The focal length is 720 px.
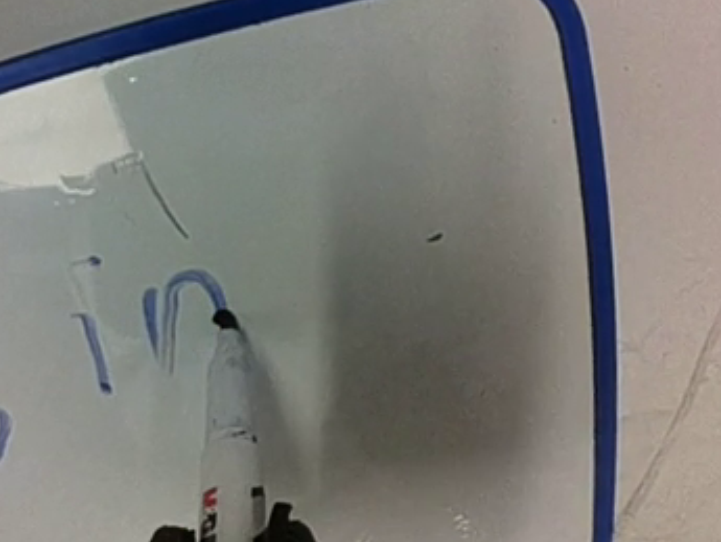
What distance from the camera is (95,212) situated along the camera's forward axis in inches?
4.95

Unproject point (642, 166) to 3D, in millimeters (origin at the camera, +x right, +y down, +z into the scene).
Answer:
(149, -51, 356)

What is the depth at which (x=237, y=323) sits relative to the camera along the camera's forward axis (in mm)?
139

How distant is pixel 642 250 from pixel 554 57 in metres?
0.22

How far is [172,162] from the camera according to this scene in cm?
12.5

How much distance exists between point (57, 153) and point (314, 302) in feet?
0.18

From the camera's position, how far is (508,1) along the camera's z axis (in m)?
0.12

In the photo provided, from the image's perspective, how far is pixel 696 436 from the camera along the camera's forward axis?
10.80 inches

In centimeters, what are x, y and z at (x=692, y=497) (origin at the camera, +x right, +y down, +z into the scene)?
(13.4, 9.0, 26.0)

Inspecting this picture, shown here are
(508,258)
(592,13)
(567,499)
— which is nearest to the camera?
(508,258)

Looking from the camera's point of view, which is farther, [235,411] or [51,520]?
[51,520]

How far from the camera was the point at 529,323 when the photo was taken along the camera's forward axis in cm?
14.9

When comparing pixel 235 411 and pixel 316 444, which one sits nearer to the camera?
pixel 235 411

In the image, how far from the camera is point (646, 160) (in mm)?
358

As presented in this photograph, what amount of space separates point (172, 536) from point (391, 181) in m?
0.07

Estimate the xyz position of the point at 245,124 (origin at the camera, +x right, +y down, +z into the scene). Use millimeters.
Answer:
(-20, -26, 125)

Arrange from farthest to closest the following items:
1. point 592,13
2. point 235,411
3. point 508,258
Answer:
point 592,13
point 508,258
point 235,411

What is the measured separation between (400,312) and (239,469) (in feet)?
0.17

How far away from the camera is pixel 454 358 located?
0.15 metres

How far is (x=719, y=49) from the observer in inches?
16.11

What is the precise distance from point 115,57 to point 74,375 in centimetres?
6.4

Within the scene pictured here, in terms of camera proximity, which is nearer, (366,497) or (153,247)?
(153,247)

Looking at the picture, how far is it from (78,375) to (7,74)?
0.06m
